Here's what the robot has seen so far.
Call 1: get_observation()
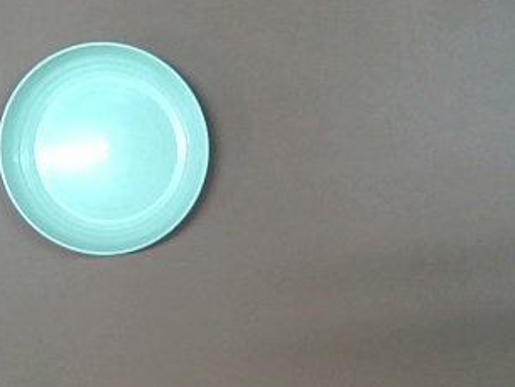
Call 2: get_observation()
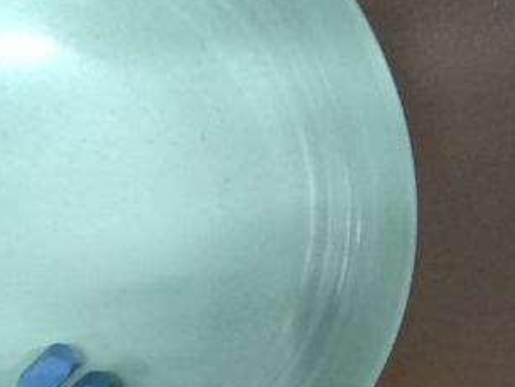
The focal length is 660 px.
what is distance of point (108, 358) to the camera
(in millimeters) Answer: Looks like 183 mm.
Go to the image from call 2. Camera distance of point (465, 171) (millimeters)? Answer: Depth: 181 mm.
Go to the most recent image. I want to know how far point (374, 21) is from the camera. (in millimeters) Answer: I'd estimate 167 mm.
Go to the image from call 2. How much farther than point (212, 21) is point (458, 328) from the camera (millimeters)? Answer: I'd say 38 mm.
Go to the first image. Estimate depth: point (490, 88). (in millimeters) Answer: Approximately 674 mm.
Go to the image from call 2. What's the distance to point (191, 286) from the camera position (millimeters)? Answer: Around 179 mm.
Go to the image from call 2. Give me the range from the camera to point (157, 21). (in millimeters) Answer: It's about 158 mm away.
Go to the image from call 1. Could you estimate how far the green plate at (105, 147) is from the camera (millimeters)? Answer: The depth is 633 mm.
